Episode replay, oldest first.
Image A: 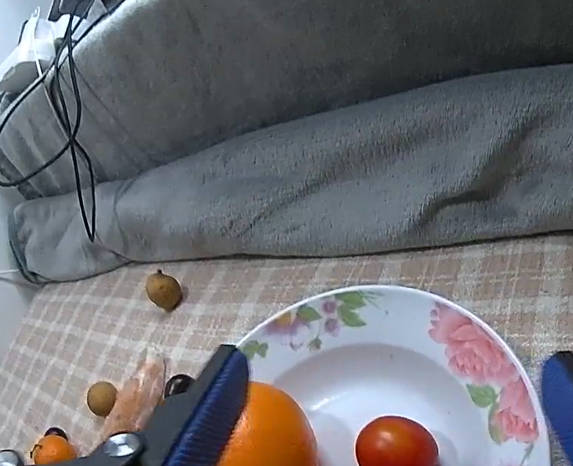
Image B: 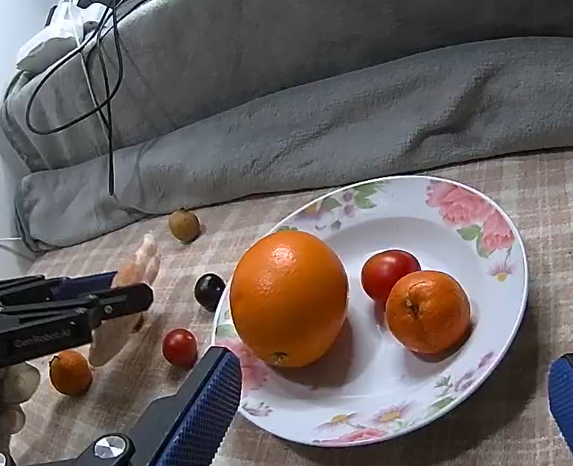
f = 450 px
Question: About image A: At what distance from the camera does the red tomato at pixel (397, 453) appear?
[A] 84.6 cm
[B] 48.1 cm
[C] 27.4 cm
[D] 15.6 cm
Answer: D

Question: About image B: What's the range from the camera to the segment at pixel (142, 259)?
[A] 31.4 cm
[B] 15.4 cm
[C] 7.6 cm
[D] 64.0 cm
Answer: A

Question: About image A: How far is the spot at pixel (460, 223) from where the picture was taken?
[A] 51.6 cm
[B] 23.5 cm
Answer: B

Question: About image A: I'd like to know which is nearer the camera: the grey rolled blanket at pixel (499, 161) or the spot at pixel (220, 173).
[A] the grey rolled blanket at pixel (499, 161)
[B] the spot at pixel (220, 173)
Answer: A

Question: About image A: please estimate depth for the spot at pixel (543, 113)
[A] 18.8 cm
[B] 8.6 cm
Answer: A

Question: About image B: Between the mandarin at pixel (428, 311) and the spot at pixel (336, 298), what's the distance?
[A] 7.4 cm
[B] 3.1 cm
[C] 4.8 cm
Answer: C

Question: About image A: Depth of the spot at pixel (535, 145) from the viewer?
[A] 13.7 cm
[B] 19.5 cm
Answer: B

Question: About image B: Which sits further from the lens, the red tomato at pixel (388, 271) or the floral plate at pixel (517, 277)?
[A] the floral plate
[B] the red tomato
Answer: B

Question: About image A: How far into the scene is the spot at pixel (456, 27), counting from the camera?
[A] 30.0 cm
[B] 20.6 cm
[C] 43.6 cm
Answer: B

